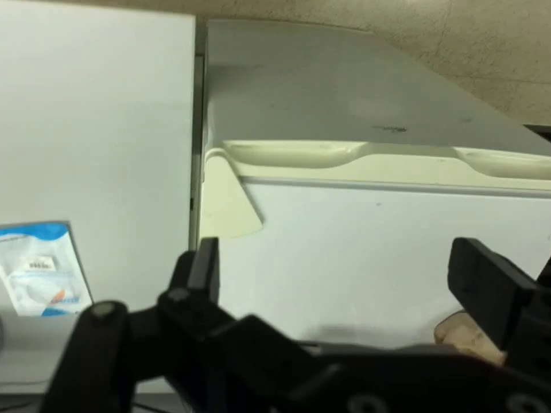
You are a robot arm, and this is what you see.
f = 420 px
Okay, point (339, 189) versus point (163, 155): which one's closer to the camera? Point (339, 189).
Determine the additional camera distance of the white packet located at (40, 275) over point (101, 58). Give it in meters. 0.18 m.
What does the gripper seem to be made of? It seems to be made of black plastic.
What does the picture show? A black gripper hovers in front of what looks like a small white fridge, with a packet lying on a pale surface to the left.
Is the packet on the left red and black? No, the packet on the left is blue and white.
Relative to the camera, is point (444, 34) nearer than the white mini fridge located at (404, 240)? Nope.
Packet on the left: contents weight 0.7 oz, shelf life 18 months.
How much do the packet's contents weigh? 0.7 oz
